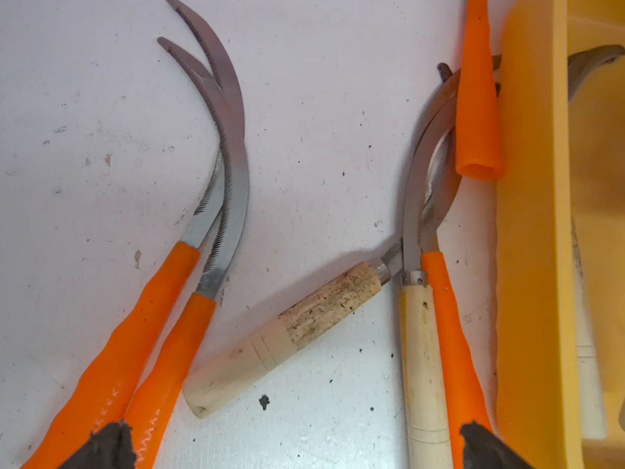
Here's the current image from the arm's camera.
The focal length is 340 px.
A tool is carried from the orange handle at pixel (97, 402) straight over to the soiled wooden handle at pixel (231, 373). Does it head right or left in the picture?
Right.
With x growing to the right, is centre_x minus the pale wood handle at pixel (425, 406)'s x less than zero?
Yes.
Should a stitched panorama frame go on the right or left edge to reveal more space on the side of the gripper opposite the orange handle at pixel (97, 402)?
Right.
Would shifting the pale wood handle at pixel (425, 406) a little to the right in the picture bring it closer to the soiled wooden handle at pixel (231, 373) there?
No.
